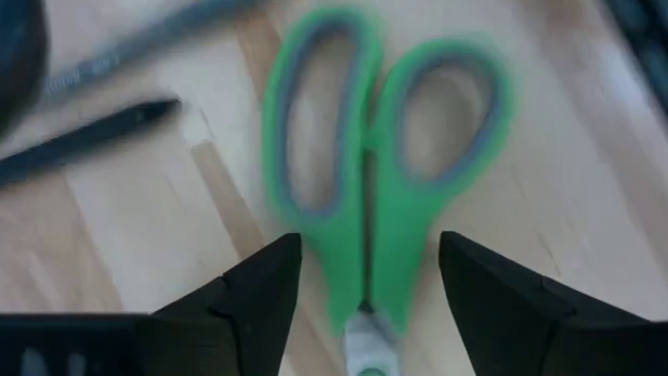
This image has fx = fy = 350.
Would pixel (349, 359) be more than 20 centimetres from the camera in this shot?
No
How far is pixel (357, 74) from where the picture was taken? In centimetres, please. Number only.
9.4
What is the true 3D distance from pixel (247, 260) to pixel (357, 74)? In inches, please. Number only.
2.2
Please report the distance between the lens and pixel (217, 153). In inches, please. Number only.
3.9
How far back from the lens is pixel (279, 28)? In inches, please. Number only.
3.9
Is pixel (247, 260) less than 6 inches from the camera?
Yes
